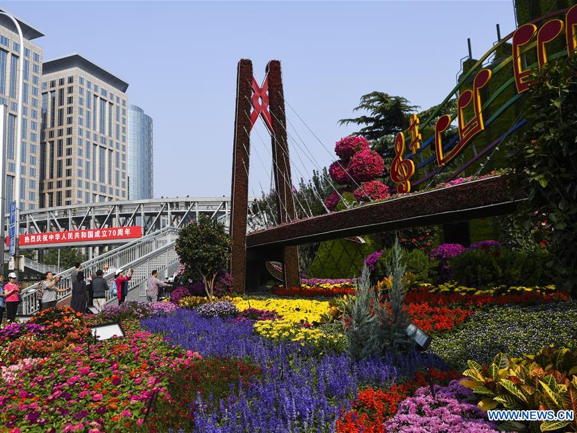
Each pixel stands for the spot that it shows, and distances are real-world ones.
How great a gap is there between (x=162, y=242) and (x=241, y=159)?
13547mm

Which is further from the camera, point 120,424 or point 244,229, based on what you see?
point 244,229

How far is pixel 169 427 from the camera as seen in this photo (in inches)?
173

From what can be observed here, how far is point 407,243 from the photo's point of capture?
17578mm

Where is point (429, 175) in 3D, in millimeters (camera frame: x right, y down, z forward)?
(4108, -1198, 13012)

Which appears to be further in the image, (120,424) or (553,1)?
(553,1)

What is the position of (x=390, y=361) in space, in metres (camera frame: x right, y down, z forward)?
(1.36, 1.94, 6.00)

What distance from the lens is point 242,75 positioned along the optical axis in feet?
58.4

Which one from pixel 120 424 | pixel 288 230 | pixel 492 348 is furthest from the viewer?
pixel 288 230

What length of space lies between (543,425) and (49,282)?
52.9 feet

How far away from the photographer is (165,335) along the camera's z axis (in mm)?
9525

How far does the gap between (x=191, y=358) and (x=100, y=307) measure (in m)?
10.1

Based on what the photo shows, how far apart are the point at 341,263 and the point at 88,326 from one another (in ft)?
46.7

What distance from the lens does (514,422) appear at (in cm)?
389

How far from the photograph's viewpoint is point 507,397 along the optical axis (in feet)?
13.3

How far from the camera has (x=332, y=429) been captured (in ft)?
13.4

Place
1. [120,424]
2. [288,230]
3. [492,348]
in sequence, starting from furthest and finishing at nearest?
[288,230] > [492,348] > [120,424]

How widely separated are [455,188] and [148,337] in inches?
276

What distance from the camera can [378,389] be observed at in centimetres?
511

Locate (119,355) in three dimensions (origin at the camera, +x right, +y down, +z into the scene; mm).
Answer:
(-2824, 2325, 7523)

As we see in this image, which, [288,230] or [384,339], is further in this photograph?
[288,230]

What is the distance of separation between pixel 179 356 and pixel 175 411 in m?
3.29

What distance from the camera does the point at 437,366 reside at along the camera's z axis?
5.92 meters
